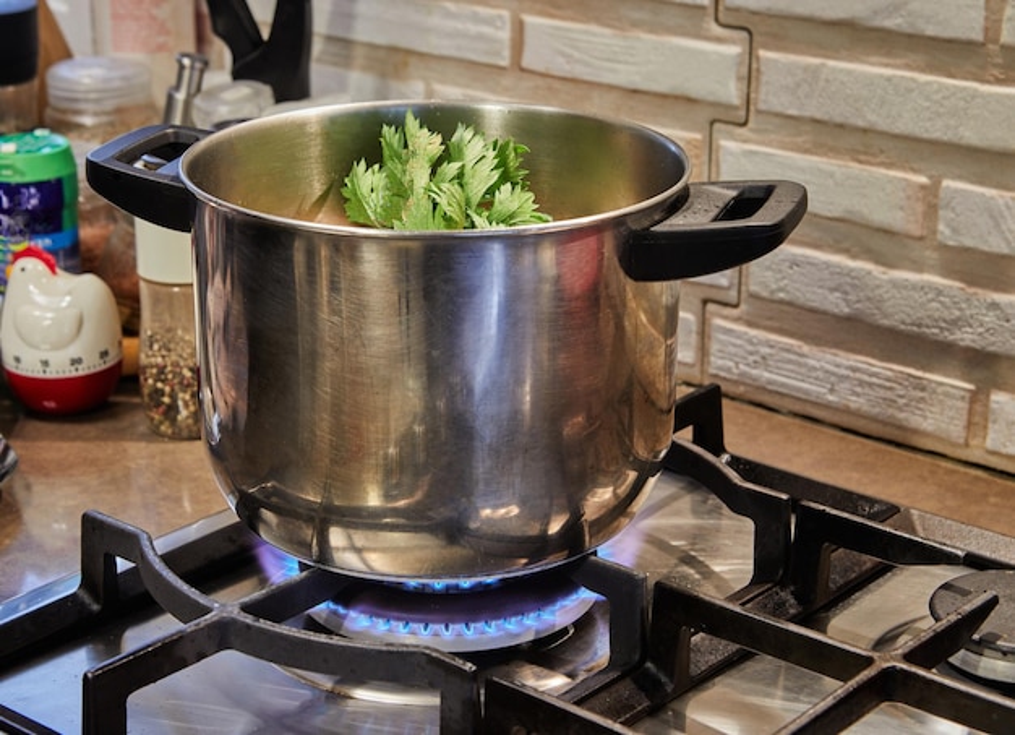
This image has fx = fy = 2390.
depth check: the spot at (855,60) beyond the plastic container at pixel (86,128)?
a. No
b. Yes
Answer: a. No
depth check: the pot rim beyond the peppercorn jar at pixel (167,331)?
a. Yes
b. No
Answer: b. No
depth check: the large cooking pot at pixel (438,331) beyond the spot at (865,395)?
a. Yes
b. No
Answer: b. No
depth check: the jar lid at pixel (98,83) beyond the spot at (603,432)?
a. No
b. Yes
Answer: b. Yes
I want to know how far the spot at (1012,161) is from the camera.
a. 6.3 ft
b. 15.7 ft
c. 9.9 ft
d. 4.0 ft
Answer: d. 4.0 ft
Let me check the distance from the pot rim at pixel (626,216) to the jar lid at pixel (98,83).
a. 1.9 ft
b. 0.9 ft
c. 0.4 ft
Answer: a. 1.9 ft
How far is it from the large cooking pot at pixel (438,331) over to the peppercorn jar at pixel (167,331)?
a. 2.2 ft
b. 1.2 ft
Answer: b. 1.2 ft
